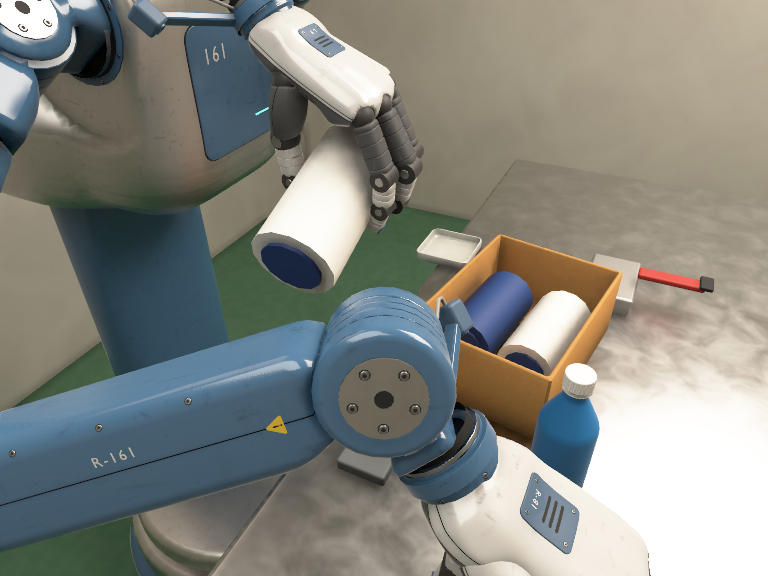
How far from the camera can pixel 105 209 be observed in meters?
0.972

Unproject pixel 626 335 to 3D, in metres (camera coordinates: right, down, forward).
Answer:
(0.413, 0.081, 0.980)

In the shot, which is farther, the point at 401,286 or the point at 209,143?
the point at 401,286

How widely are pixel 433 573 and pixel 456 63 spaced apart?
252.6cm

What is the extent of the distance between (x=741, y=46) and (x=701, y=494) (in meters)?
2.059

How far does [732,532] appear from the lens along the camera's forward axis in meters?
0.685

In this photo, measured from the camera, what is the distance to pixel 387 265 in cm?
271.5

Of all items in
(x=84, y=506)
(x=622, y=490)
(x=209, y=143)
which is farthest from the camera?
(x=209, y=143)

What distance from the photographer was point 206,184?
33.17 inches

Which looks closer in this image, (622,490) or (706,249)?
(622,490)

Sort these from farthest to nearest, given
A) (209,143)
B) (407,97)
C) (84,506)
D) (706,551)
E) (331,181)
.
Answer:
(407,97)
(209,143)
(706,551)
(331,181)
(84,506)

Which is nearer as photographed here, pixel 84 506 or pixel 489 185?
pixel 84 506

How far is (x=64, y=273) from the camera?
81.29 inches

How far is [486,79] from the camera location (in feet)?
8.629

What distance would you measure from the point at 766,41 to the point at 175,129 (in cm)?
226.0

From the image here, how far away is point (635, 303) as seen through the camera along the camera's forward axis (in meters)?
1.053

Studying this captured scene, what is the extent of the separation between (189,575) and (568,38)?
2341 mm

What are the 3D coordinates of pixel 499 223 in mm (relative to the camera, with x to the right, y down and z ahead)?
(261, -146, 1301)

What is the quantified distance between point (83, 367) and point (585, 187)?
1.874 m

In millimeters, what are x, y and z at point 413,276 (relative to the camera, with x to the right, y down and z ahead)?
(135, -53, 2637)

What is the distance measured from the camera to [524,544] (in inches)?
13.17

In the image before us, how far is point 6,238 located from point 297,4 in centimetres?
140.3

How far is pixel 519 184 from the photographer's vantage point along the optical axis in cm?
146.4
